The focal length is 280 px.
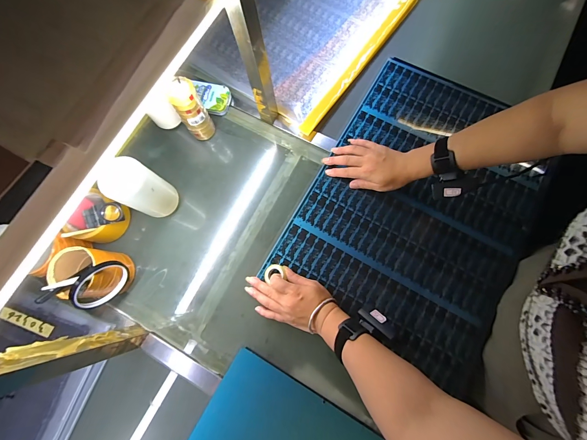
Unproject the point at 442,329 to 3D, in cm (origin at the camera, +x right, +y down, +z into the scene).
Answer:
(26.4, 19.3, 49.5)

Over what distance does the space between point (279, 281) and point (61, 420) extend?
46.0cm

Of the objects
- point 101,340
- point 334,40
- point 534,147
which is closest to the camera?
point 534,147

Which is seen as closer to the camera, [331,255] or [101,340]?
[101,340]

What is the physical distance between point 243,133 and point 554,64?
833 millimetres

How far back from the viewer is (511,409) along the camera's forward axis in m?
0.400

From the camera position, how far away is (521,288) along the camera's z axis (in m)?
0.445

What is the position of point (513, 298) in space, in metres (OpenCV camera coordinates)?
(0.351, 0.125, 0.442)

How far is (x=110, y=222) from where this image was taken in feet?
1.700

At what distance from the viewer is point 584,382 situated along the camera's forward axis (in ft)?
0.590

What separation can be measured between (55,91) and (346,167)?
43.9cm

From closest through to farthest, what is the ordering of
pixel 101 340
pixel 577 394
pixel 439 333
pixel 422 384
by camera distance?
pixel 577 394 < pixel 422 384 < pixel 101 340 < pixel 439 333

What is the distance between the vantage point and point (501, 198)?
21.16 inches

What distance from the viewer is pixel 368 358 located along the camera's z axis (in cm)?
36.4

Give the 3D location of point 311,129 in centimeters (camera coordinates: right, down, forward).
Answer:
(3.9, -19.4, 59.9)

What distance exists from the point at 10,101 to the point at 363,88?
58.4cm

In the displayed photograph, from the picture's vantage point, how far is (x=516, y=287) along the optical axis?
0.456m

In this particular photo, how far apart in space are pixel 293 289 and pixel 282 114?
0.379m

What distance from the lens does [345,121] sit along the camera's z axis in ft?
1.986

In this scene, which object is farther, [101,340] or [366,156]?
[366,156]

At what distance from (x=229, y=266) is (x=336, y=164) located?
0.295m

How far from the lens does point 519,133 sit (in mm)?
360
